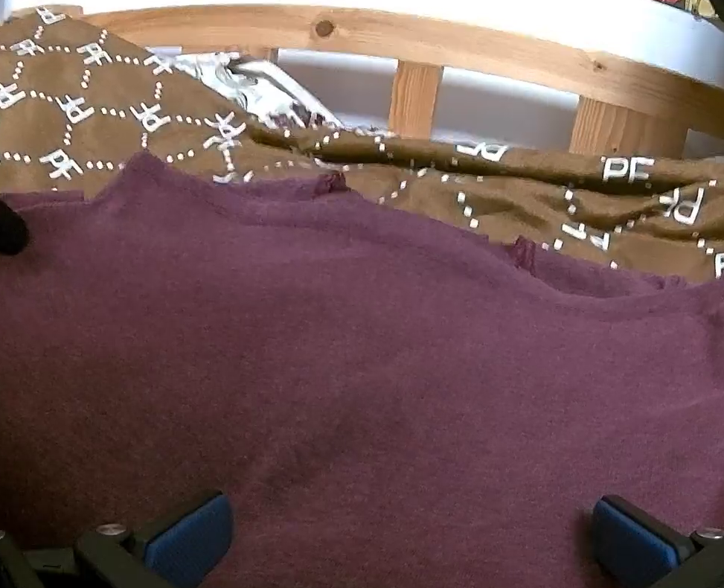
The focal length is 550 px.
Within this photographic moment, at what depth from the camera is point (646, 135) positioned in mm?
500

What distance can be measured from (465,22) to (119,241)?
1.365 ft

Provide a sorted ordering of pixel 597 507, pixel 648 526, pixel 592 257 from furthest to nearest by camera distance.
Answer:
pixel 592 257
pixel 597 507
pixel 648 526

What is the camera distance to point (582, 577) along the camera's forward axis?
0.441 ft

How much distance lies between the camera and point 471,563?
14.3 cm

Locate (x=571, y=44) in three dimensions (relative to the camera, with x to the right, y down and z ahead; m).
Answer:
(0.204, -0.261, 0.501)

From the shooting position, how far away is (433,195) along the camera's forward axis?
33.8 cm

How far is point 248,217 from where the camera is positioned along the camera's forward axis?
324 mm

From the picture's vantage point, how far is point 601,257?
0.310 metres

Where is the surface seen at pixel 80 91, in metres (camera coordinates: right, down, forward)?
(-0.260, -0.193, 0.445)

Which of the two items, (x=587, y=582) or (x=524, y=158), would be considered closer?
(x=587, y=582)

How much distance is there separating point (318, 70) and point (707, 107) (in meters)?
0.415

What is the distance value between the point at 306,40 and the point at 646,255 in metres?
0.425

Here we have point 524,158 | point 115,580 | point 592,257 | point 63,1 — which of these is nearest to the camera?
point 115,580

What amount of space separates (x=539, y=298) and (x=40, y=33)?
53.2 centimetres

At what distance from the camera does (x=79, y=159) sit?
0.412 metres

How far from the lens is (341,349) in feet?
0.729

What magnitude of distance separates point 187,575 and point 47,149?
1.356 ft

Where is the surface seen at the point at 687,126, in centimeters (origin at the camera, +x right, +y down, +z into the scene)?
(32.5, -18.3, 48.4)

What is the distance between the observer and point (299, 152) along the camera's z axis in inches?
17.82

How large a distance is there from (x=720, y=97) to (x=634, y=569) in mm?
549

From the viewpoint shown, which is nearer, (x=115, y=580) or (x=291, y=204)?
(x=115, y=580)

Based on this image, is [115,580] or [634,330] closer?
[115,580]
